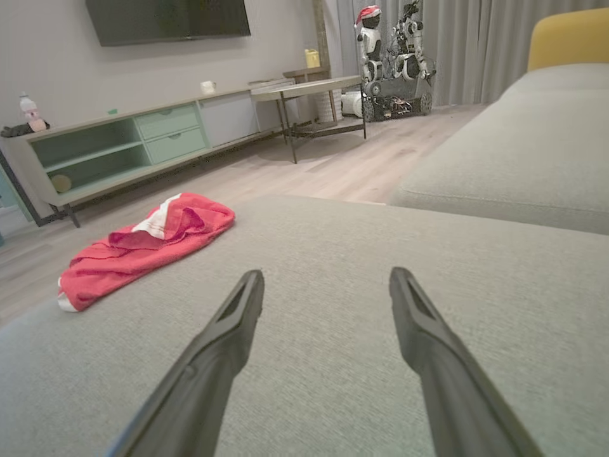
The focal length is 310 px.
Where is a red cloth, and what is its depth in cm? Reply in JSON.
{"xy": [182, 226], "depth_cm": 42.5}
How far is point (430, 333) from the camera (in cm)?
7.9
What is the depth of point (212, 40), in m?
2.38
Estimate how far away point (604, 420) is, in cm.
15.1
